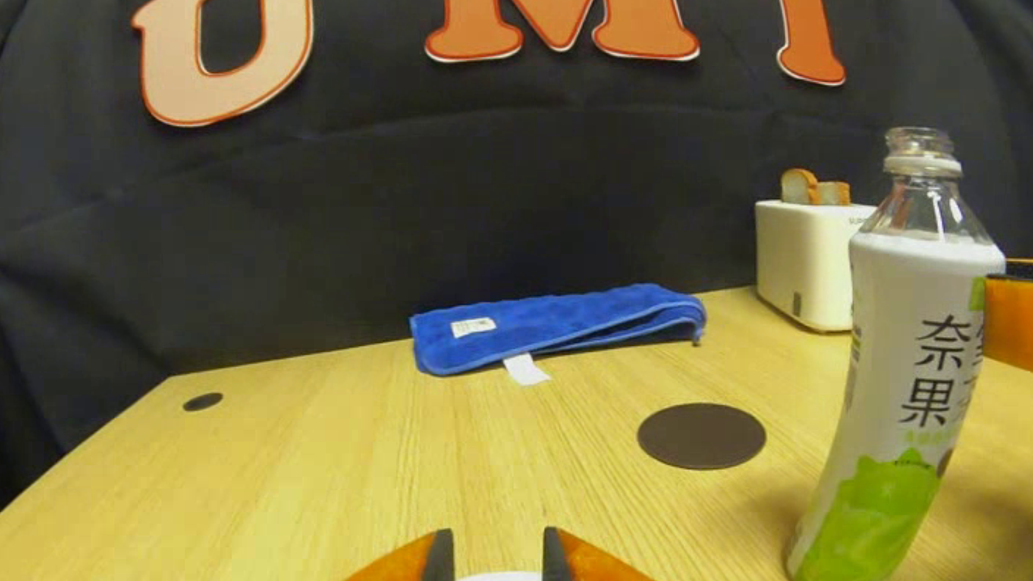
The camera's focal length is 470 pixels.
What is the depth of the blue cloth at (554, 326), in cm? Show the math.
Physical span ≈ 36.2 cm
Opposite edges: (414, 346), (702, 306)
Span in pixels = √((702 - 414)² + (346 - 306)²) = 291 px
Depth = focal length · physical span / span in pixels = 470 · 36.2 / 291 = 58.5 cm
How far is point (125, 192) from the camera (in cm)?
47.9
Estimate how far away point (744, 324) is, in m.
0.551
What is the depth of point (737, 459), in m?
0.286
